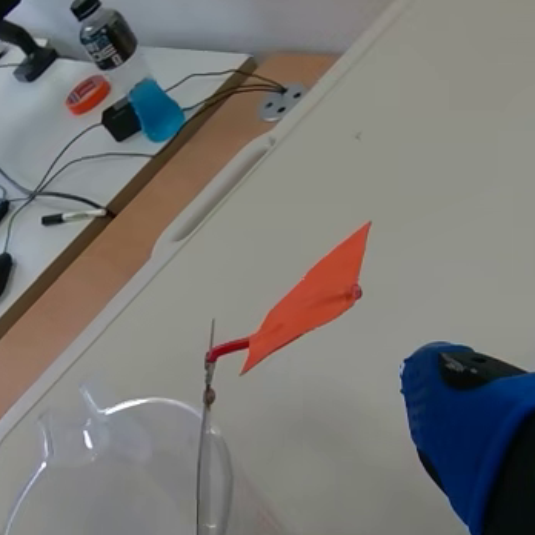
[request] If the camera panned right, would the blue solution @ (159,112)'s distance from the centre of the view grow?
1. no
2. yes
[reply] 2. yes
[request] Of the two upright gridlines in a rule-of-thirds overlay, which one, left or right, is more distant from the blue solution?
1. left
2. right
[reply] 2. right
